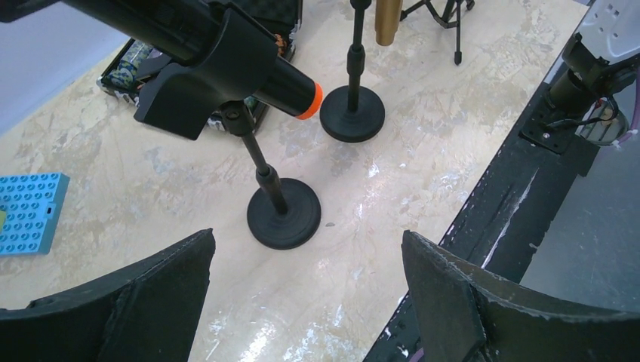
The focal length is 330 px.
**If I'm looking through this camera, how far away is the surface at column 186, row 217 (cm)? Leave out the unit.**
49.3

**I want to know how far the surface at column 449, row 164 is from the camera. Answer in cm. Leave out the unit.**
51.3

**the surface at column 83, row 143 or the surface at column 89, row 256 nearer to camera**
surface at column 89, row 256

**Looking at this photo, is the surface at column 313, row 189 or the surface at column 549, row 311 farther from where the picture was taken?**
surface at column 313, row 189

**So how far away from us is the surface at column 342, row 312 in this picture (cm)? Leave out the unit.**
43.1

